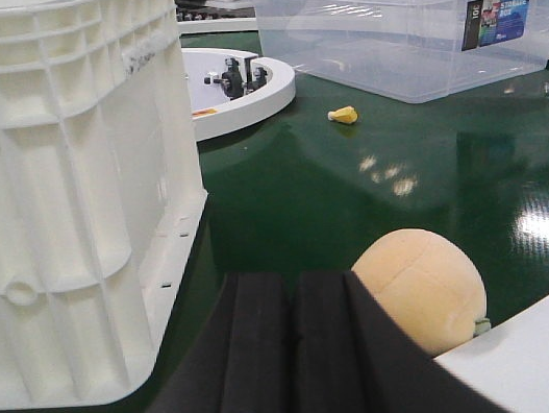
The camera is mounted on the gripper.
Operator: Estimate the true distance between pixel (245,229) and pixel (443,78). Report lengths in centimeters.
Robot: 49.3
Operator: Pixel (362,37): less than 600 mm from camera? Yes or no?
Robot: no
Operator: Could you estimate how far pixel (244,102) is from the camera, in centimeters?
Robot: 76.1
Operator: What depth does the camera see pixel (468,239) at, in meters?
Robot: 0.443
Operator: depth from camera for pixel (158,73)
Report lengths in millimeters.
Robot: 434
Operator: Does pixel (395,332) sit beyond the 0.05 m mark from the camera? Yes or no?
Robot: yes
